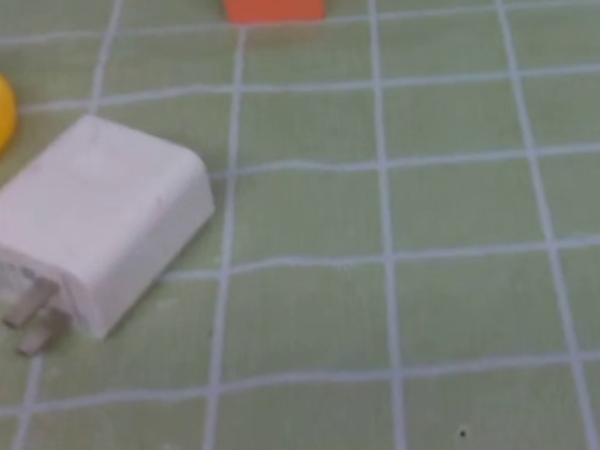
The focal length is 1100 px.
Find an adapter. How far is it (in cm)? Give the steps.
Position in the image: (84, 226)
Endpoints: (9, 302), (180, 146)
Size in pixels = √((180 - 9)² + (302 - 146)²) = 231 px
True size ≈ 6.5 cm
Depth = focal length · true size / size in pixels = 1100 · 6.5 / 231 = 31.0 cm
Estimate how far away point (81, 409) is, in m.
0.295
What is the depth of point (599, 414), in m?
0.294
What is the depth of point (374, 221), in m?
0.346
